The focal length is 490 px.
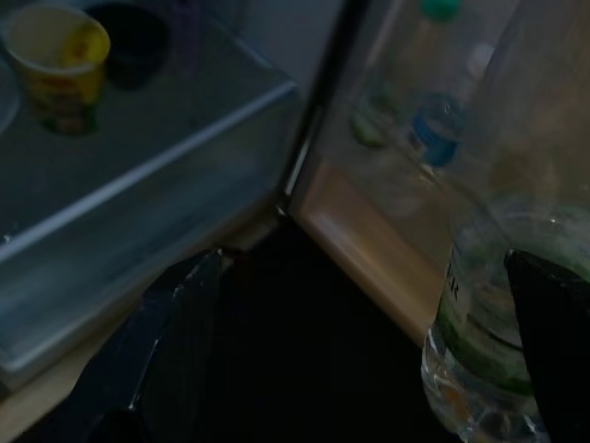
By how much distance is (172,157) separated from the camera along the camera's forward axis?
20.73 inches

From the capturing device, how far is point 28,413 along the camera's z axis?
2.056 feet

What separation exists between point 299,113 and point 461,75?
0.301 m

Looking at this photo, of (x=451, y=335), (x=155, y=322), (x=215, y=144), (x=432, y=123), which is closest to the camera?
(x=155, y=322)

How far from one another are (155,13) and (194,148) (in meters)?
0.150

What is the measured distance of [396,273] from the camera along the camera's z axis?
2.405 ft

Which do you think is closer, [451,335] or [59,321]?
[451,335]

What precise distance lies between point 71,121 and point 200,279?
17.59 inches

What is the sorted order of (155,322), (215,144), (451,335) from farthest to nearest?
(215,144)
(451,335)
(155,322)

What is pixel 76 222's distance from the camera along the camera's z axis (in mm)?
478

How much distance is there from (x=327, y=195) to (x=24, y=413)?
0.482 meters

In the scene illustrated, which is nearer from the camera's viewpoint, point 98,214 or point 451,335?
point 451,335

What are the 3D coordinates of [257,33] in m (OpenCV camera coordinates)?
(-0.047, -0.240, 0.624)

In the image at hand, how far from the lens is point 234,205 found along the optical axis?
748 millimetres

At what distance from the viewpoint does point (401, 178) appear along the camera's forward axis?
487 millimetres

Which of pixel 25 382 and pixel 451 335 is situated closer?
pixel 451 335

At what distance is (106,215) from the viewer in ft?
1.670

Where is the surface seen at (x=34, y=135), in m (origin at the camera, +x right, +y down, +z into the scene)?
(-0.251, -0.084, 0.490)

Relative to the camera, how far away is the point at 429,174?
1.504ft

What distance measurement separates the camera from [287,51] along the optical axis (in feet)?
2.006

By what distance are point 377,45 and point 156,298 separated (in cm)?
44.4

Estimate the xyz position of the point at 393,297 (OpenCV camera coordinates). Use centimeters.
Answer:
(15.4, 11.7, 75.3)

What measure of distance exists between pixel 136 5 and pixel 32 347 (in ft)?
1.349
